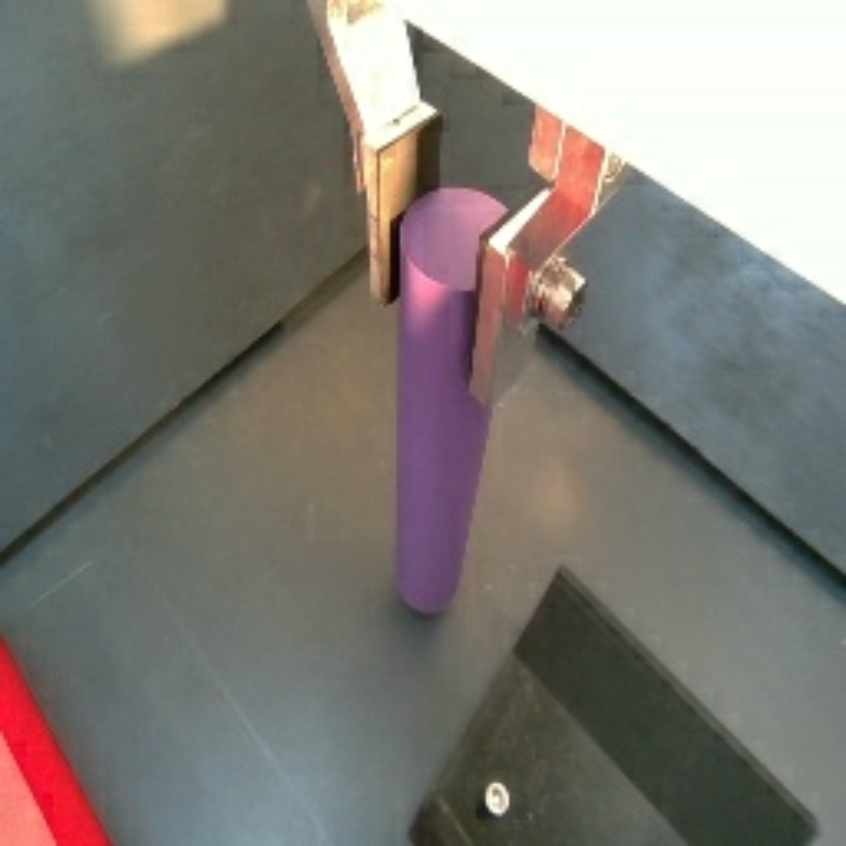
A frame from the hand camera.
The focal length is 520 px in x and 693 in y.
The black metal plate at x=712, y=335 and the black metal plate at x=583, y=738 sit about 18.9 cm from each other.
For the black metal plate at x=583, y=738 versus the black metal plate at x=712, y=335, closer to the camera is the black metal plate at x=583, y=738.
